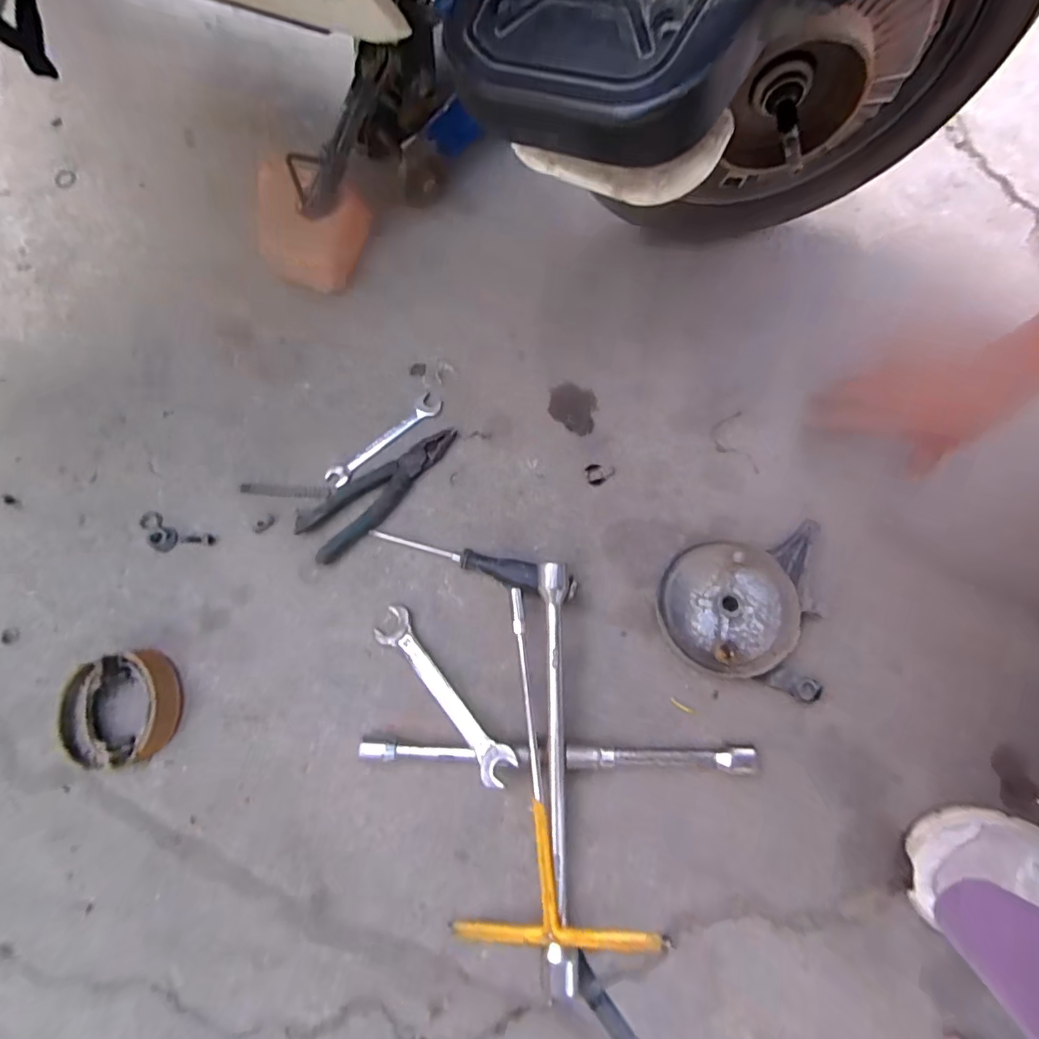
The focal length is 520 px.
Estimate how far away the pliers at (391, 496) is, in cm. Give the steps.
Edges: (301, 534), (454, 429)
True size across the view ≈ 19.4 cm
Size in the image = √((454 − 301)² + (534 − 429)²) = 186 px
Distance = focal length × true size ÷ size in the image = 520 × 19.4 ÷ 186 = 54.2 cm
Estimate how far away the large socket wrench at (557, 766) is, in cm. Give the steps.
Edges: (557, 564), (560, 999)
True size across the view ≈ 38.0 cm
Size in the image = √((560 − 557)² + (999 − 564)²) = 435 px
Distance = focal length × true size ÷ size in the image = 520 × 38.0 ÷ 435 = 45.4 cm
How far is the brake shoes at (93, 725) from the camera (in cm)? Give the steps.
Edges: (57, 709), (184, 709)
True size across the view ≈ 11.9 cm
Size in the image = 184 − 57 = 127 px
Distance = focal length × true size ÷ size in the image = 520 × 11.9 ÷ 127 = 48.7 cm
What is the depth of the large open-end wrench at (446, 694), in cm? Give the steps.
Edges: (382, 622), (504, 786)
True size across the view ≈ 18.9 cm
Size in the image = √((504 − 382)² + (786 − 622)²) = 204 px
Distance = focal length × true size ÷ size in the image = 520 × 18.9 ÷ 204 = 48.2 cm
